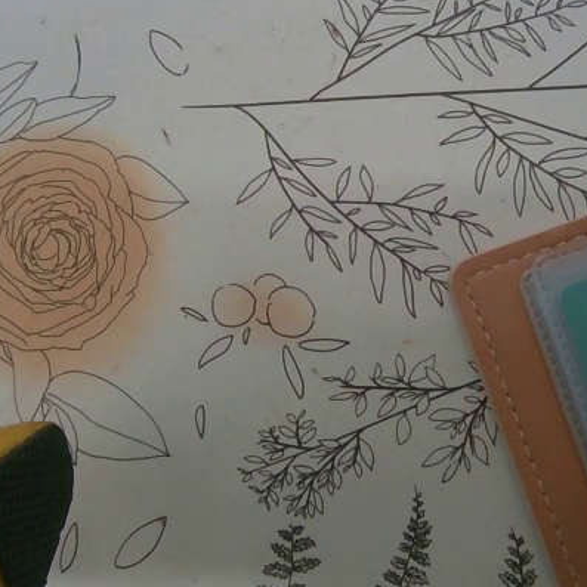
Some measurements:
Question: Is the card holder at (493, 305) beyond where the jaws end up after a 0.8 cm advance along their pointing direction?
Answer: Yes

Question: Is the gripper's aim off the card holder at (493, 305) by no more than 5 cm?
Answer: Yes

